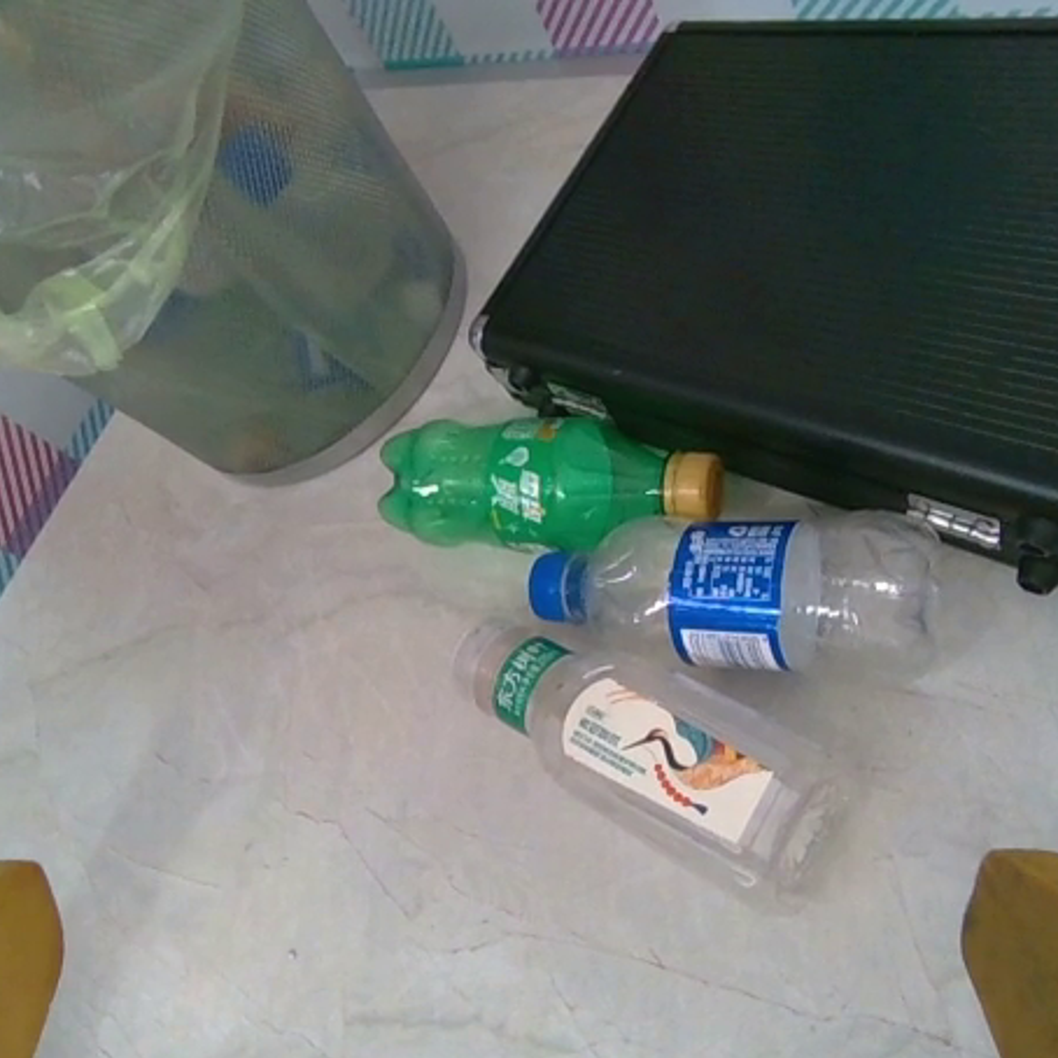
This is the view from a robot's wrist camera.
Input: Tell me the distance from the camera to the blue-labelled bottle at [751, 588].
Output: 0.323 meters.
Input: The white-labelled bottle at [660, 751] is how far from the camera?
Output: 0.310 meters.
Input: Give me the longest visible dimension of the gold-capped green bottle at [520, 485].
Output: 0.154 meters.
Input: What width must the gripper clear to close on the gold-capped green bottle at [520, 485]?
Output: 0.056 meters.
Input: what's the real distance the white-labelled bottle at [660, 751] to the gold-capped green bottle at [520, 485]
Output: 0.134 meters.
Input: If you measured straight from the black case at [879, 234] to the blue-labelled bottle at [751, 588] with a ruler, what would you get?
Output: 0.150 meters.
